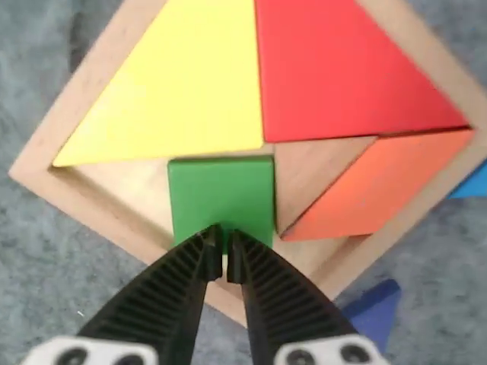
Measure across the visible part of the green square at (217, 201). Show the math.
Actual size: about 3.7 cm
Edge pixels: (170, 203), (274, 200)
Apparent size = sqrt((274 - 170)^2 + (203 - 200)^2) = 104 px
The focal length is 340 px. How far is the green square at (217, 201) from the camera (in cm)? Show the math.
Depth = focal length * actual size / apparent size = 340 * 3.7 / 104 = 12.1 cm
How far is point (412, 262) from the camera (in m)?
0.150
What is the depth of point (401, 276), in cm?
15.2
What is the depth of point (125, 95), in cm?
11.0
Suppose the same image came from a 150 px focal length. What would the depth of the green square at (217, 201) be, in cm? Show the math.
Depth = focal length * actual size / apparent size = 150 * 3.7 / 104 = 5.3 cm
